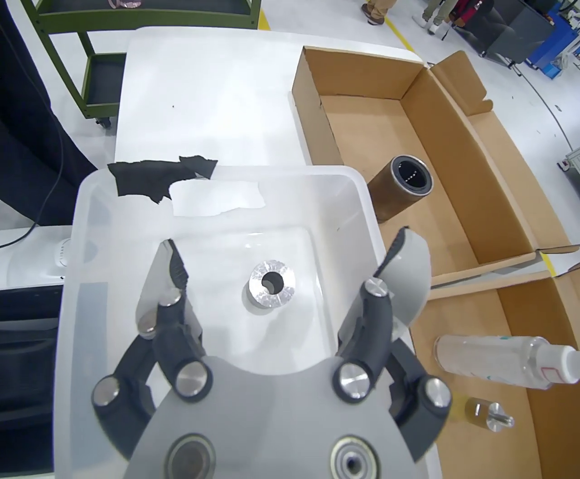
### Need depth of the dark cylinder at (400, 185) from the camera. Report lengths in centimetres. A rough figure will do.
21 centimetres.

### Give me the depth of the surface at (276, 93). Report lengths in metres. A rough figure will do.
0.33 metres.

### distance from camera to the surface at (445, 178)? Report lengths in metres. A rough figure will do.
0.31 metres.

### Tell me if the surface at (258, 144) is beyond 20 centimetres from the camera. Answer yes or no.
Yes.

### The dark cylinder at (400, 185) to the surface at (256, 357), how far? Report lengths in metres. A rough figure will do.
0.21 metres.

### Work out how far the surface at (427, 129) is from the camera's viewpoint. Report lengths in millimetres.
326 millimetres.

